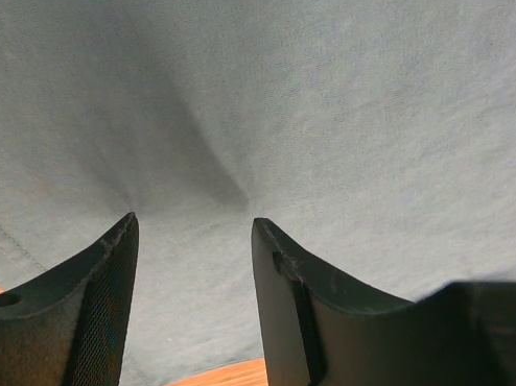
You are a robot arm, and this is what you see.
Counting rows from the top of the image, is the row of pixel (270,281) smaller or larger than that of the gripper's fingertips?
Larger.
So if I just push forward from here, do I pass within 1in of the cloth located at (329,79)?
No.
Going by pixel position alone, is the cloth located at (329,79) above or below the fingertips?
Above.
